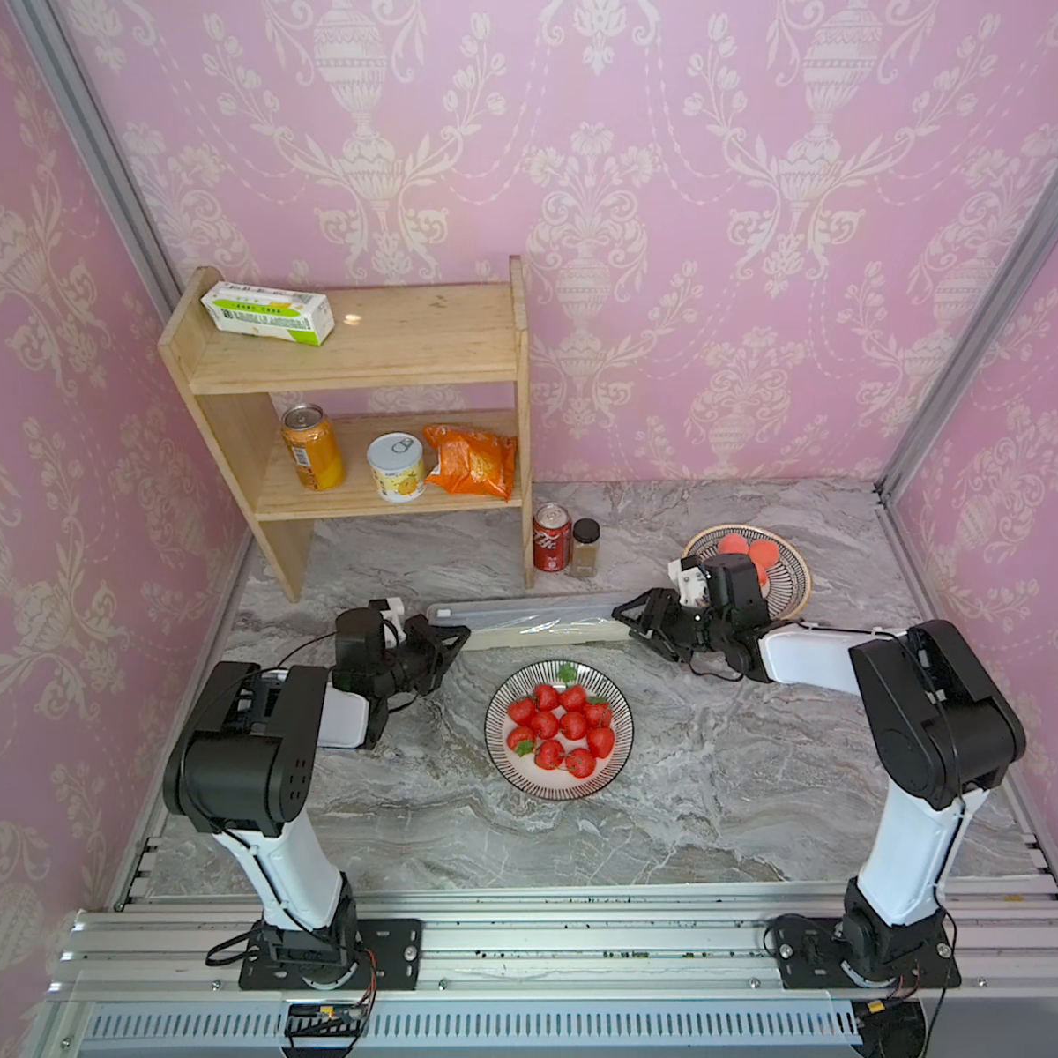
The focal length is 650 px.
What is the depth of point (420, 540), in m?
1.16
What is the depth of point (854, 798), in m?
0.87
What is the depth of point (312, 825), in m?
0.85
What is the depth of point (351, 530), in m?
1.17
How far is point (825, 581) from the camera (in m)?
1.09
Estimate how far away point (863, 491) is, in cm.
124.6
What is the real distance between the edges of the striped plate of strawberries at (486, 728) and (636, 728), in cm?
20.6
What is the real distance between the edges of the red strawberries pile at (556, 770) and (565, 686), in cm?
11.5
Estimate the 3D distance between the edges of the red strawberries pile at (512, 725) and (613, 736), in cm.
13.9
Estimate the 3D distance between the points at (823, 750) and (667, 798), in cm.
23.4
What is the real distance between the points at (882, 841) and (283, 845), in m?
0.54
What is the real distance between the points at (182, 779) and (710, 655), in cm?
73.8
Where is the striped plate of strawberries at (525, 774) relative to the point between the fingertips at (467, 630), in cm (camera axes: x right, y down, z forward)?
8.6, 18.0, -8.9
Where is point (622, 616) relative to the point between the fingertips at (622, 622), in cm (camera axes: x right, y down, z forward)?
-0.5, -1.2, -3.8
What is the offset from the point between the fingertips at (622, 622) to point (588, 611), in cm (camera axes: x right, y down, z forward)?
-4.8, -1.3, 2.4
